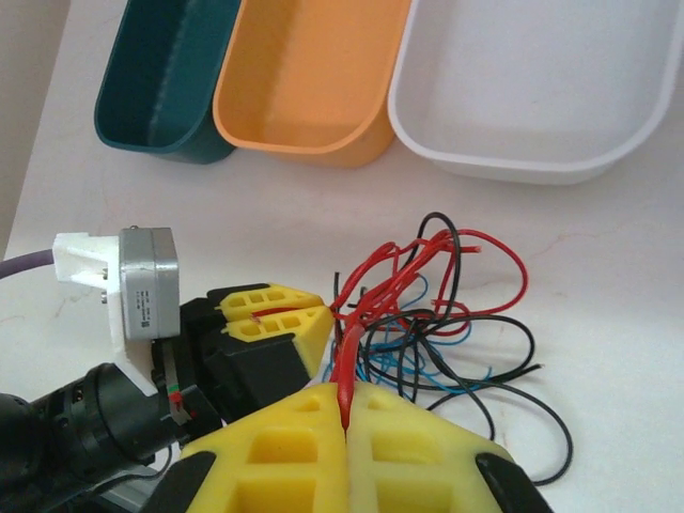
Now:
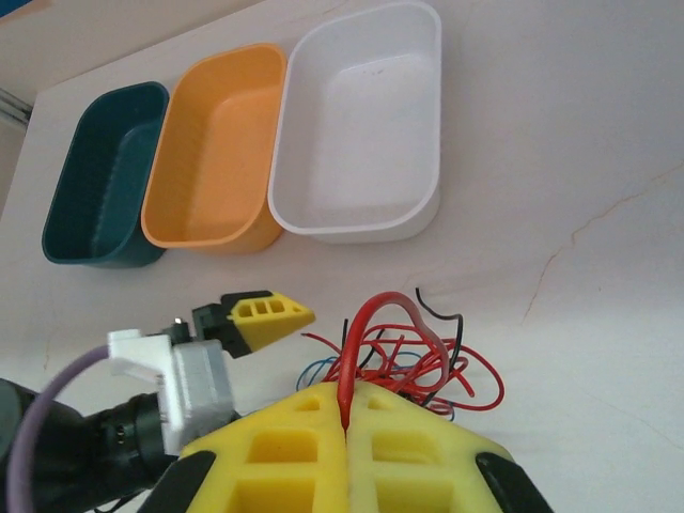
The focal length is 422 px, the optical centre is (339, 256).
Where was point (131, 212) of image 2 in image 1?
[202, 93]
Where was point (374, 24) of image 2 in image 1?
out of view
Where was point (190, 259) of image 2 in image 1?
[265, 163]
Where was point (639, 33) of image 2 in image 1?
out of view
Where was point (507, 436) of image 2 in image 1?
[666, 472]
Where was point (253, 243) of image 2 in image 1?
[353, 158]
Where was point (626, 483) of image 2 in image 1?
out of view
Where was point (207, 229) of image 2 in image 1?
[290, 129]
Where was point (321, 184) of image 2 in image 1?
[450, 90]
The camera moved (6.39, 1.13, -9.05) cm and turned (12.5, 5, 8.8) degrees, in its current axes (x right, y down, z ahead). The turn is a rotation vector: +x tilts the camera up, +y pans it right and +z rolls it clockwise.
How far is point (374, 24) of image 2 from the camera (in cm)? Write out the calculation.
Match in image 1: out of view, so can't triangulate
Depth by eye ≈ 43.8 cm
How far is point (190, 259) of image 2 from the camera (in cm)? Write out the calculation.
Match in image 1: (265, 163)
Lens distortion: small
Without the rotation = (265, 163) rotated by (-12.5, -5, -8.8) degrees = (222, 270)
Parallax in x = 222 − 190 = 32 px
Pixels from centre = 222 − 339 = -117 px
Depth = (focal length × move right − pixels from centre × move ahead) ÷ parallax = (422 × 6.39 − (-117) × (-9.05)) ÷ 32 = (2696.58 − 1058.85) ÷ 32 = 1637.73 ÷ 32 = 51.2 cm
